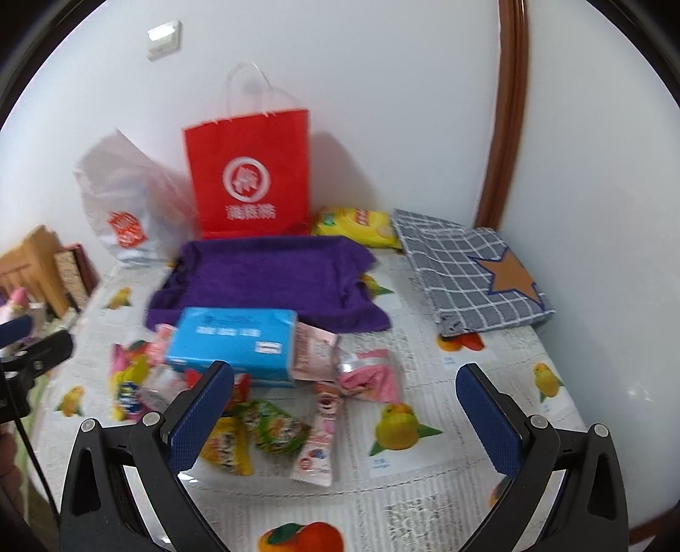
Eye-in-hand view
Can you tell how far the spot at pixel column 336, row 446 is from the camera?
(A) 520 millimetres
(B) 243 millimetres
(B)
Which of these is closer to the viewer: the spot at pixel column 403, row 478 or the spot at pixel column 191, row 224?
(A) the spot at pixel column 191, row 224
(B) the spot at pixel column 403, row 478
(B)
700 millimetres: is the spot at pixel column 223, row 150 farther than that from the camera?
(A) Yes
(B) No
(B)
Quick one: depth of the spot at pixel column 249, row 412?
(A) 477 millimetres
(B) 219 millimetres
(B)
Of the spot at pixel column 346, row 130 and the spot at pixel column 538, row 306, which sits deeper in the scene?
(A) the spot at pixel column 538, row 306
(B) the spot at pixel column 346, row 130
(B)
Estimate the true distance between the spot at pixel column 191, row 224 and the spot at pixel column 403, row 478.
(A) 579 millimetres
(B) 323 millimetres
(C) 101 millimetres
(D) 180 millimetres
(A)
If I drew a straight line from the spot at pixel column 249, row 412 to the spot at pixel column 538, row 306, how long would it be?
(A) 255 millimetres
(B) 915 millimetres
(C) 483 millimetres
(C)
